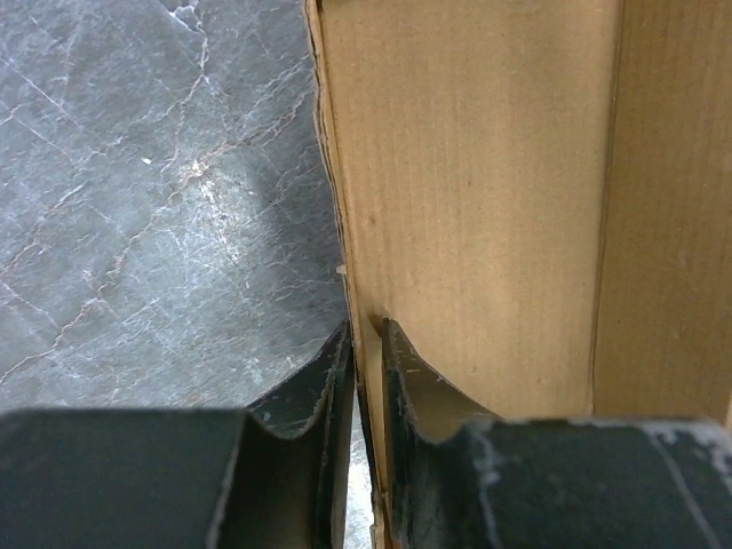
Report the depth value at the spot at x=332, y=235.
0.140m

Would the spot at x=556, y=127 be more than 0.06m from the camera in this shot? True or false?
True

Depth comparison between the spot at x=582, y=167 and the spot at x=684, y=56: which is farther?
The spot at x=582, y=167

If I drew a straight line from the spot at x=684, y=56 to the spot at x=332, y=235, how long would it be?
0.107m

Tell me the distance from the viewpoint to the spot at x=28, y=262.
0.130m

Which is nearer to us in this shot, the spot at x=499, y=244 or the spot at x=236, y=133?
The spot at x=236, y=133

